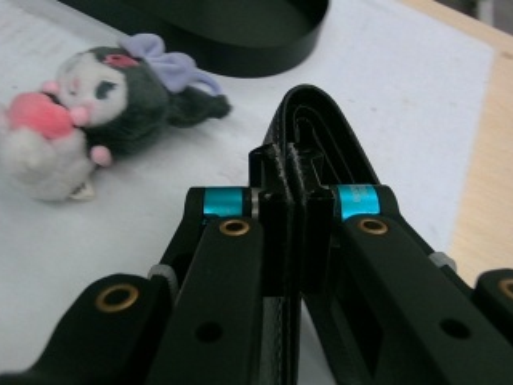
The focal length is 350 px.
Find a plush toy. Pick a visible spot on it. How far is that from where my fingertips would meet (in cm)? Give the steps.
Where the fingertips would meet: pixel (281, 212), depth ≈ 11.2 cm
Plush toy: pixel (129, 92), depth ≈ 18.4 cm
Ahead = object depth − fingertip depth = 18.4 − 11.2 = 7.2 cm
Right of the fingertips ≈ -7.5 cm
Down from the fingertips ≈ -5.9 cm
Straight-line distance = √(ahead² + right² + down²) = √(7.2² + (-7.5)² + (-5.9)²) = 12.0 cm
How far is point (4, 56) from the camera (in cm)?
24.5
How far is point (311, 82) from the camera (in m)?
0.283
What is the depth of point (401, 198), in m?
0.241
